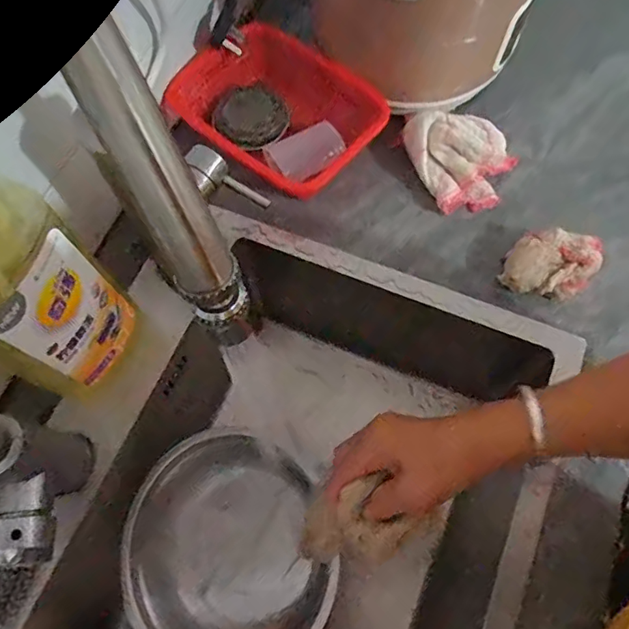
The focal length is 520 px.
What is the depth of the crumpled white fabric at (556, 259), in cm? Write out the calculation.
Opposite edges: (502, 262), (603, 262)
Real size ≈ 9.7 cm
Apparent size = 603 - 502 = 101 px
Depth = focal length × real size / apparent size = 520 × 9.7 / 101 = 49.9 cm
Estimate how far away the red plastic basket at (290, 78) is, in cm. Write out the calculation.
Opposite edges: (197, 52), (352, 159)
Real size ≈ 19.9 cm
Apparent size = √((352 - 197)² + (159 - 52)²) = 188 px
Depth = focal length × real size / apparent size = 520 × 19.9 / 188 = 55.0 cm
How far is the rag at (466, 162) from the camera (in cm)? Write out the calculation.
Opposite edges: (409, 159), (517, 160)
Real size ≈ 11.2 cm
Apparent size = √((517 - 409)² + (160 - 159)²) = 108 px
Depth = focal length × real size / apparent size = 520 × 11.2 / 108 = 53.9 cm
